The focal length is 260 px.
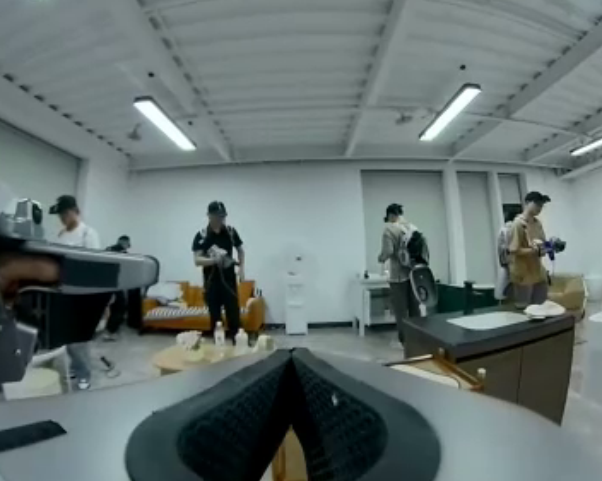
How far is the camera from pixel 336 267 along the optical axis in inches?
155.76

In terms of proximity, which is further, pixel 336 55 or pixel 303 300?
pixel 303 300

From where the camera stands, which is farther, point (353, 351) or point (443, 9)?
point (353, 351)

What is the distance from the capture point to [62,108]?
2.26 metres

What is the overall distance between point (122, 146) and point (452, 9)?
4.62m

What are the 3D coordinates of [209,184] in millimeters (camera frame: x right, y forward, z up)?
(-1513, 4070, 930)

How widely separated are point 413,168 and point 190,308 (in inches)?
164.63

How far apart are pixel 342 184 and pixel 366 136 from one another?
83.8 cm

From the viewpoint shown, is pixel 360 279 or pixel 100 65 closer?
pixel 100 65

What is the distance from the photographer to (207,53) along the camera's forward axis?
6.194 feet

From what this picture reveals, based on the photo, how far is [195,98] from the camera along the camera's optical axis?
2483mm

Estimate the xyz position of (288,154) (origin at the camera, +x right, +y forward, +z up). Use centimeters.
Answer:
(-19.7, 393.2, 134.5)

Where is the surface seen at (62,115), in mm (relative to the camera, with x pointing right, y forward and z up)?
(-3088, 2393, 1591)

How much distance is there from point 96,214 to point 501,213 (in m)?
6.81

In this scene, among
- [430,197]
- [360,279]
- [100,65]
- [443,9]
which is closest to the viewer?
[443,9]

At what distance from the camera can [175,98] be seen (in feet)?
8.07

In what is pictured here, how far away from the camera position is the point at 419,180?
13.851 ft

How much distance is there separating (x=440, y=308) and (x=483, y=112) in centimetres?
290.9

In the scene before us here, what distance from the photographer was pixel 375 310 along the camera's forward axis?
11.596ft

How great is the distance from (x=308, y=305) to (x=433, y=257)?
223.4 cm

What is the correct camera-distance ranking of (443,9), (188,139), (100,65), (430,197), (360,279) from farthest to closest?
(430,197), (360,279), (188,139), (100,65), (443,9)

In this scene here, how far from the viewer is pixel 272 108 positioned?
2.88m

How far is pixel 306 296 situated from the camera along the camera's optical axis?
3920 millimetres
